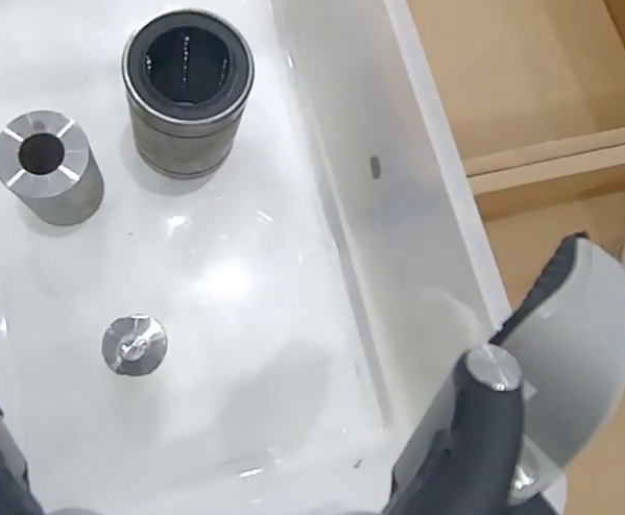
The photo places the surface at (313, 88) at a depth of 0.268 meters.
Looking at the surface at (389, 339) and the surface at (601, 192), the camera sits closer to the surface at (389, 339).
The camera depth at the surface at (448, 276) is 0.190 meters.
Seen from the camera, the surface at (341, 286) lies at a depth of 0.267 meters.
